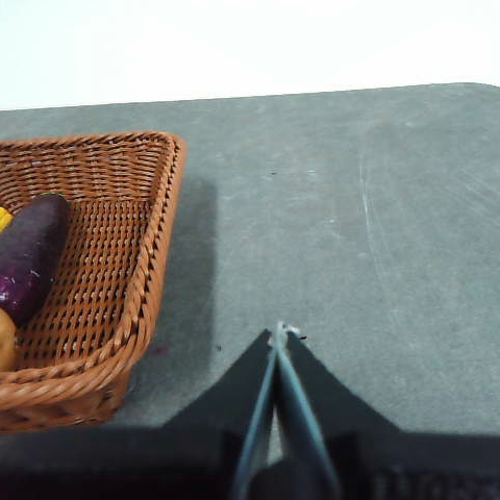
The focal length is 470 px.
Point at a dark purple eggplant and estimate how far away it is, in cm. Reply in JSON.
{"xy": [16, 271], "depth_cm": 28.4}
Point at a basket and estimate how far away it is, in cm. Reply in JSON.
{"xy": [82, 343], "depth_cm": 29.0}
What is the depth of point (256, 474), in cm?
8.4
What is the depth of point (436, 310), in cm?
31.4
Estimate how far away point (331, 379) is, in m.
0.10
